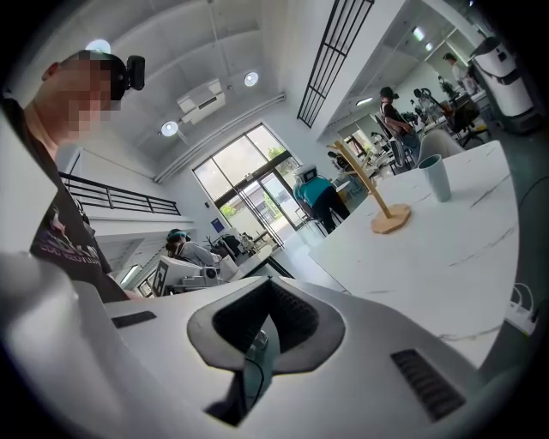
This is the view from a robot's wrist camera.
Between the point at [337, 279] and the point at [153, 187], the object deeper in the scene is the point at [153, 187].
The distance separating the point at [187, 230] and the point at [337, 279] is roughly 4.41 m.
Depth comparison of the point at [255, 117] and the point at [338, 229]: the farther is the point at [255, 117].
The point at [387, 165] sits 3.50 m from the camera.
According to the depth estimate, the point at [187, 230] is 3.69 m from the camera.
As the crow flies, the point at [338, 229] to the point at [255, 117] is 5.46 m.
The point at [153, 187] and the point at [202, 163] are 1.96 m apart.
